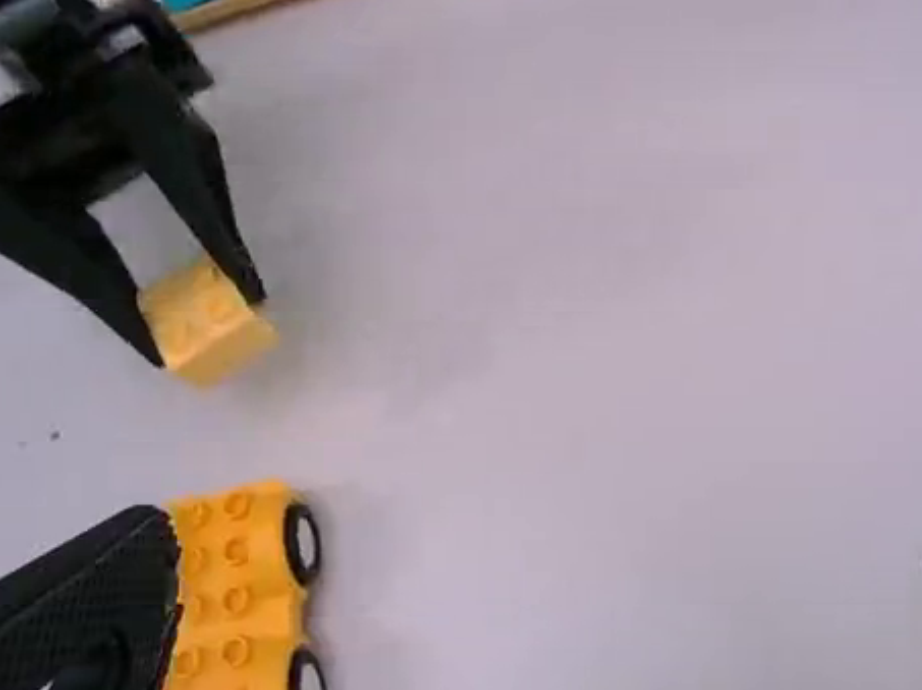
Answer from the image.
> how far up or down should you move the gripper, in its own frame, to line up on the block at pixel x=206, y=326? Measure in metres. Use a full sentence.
The up/down move of the end effector in its own frame that lines it up with the block at pixel x=206, y=326 is 0.064 m down.
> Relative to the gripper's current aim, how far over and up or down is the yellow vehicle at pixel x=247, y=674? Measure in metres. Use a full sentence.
In the plane perpendicular to the gripper's axis, the tool must move to align with the yellow vehicle at pixel x=247, y=674 by 0.097 m to the left and 0.152 m down.
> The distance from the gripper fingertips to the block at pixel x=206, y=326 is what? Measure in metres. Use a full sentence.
The gap from the gripper tips to the block at pixel x=206, y=326 is around 0.207 m.
